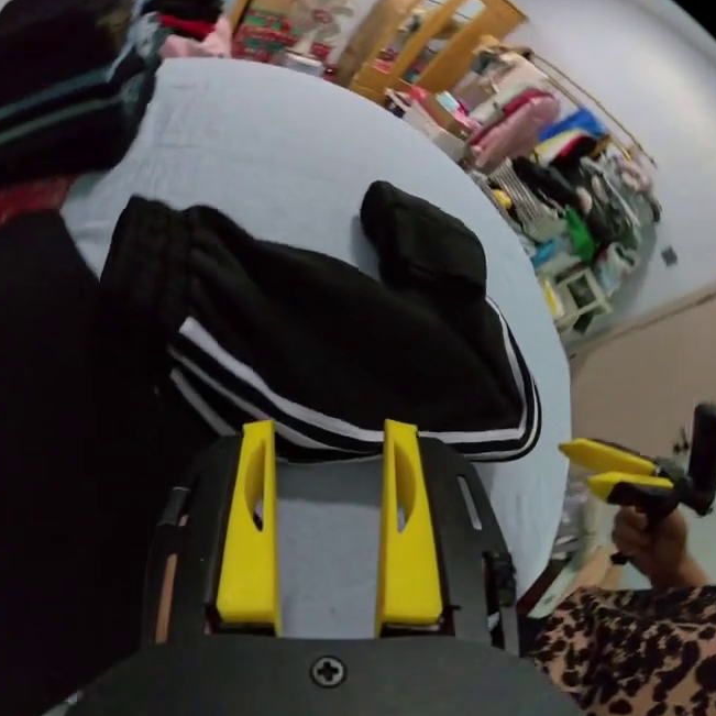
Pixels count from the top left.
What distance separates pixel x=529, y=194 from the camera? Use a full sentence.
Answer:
Pixel x=529, y=194 appears at a camera distance of 1613 millimetres.
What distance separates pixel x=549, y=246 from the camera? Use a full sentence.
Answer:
Pixel x=549, y=246 appears at a camera distance of 1863 millimetres.
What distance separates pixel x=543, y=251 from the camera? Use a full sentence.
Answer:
Pixel x=543, y=251 appears at a camera distance of 1869 millimetres.
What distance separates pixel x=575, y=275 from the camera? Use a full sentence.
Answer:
Pixel x=575, y=275 appears at a camera distance of 2008 millimetres.
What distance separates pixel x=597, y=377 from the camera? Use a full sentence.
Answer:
Pixel x=597, y=377 appears at a camera distance of 2243 millimetres.
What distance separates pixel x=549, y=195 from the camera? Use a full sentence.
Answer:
Pixel x=549, y=195 appears at a camera distance of 1587 millimetres.
